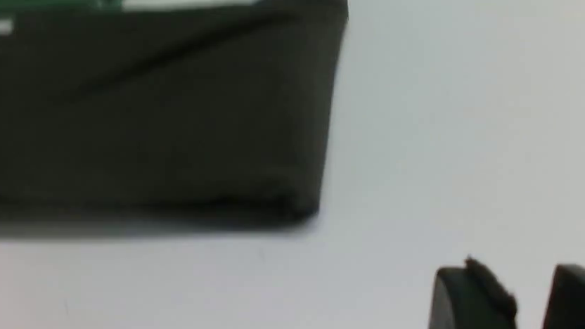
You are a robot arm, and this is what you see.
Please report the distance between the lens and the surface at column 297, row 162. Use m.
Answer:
approx. 0.356 meters
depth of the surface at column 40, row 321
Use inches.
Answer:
approx. 13.6 inches
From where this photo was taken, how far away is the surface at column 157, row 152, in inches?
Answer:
approx. 14.9 inches
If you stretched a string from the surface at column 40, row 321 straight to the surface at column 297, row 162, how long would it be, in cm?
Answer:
approx. 16.4 centimeters
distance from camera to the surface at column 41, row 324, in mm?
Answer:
approx. 343 millimeters
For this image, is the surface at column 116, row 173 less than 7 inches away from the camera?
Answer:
no
